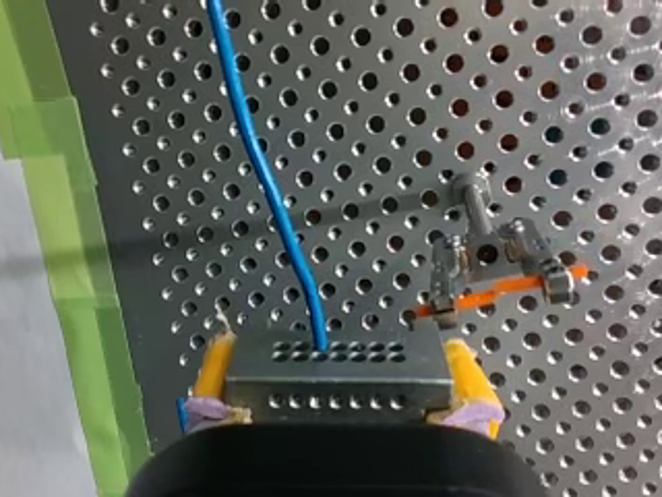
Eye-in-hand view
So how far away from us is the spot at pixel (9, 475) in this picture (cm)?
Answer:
40.8
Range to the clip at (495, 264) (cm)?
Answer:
18.9
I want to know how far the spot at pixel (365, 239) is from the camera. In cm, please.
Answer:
32.0
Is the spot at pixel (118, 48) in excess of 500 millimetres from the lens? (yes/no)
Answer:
no
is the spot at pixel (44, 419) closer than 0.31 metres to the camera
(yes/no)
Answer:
no
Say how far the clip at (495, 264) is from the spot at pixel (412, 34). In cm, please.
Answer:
14.7
